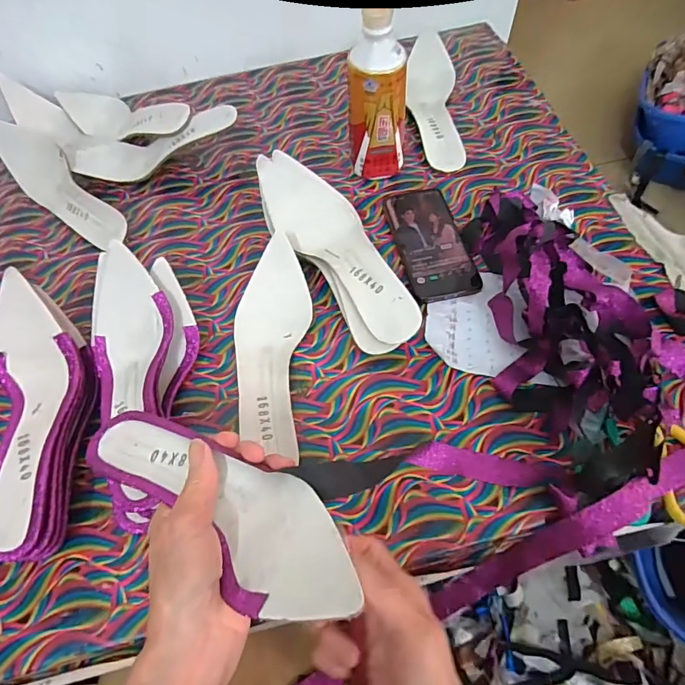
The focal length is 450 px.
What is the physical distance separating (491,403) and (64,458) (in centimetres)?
39.8

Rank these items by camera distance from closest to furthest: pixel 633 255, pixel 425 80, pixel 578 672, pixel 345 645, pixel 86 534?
pixel 345 645, pixel 86 534, pixel 633 255, pixel 425 80, pixel 578 672

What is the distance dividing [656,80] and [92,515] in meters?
1.997

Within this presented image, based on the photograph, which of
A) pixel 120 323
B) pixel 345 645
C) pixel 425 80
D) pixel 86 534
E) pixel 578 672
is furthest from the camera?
pixel 578 672

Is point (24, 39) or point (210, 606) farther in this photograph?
point (24, 39)

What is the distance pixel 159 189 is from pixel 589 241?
562 mm

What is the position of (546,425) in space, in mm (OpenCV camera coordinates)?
(194, 80, 428)

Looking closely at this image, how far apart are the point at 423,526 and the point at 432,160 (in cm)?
46.2

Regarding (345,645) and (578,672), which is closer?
(345,645)

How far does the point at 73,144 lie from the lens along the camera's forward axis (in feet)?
2.258

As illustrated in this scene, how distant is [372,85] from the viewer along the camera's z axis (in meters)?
0.503

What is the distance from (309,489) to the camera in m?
0.289

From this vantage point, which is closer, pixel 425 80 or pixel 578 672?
pixel 425 80

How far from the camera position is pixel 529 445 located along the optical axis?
0.419m

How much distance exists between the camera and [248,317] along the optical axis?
0.474 m

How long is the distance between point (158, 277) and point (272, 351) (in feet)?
0.455

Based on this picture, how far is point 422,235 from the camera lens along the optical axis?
0.538 m

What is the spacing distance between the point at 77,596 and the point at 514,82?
85.4 cm

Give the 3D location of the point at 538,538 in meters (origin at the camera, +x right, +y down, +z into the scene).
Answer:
(0.172, 0.172, 0.393)

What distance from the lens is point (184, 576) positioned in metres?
0.245

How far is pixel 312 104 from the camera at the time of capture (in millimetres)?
701

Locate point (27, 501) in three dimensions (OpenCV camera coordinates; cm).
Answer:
(-26.1, 13.2, 36.8)

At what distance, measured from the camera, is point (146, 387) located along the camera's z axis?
42.1 cm
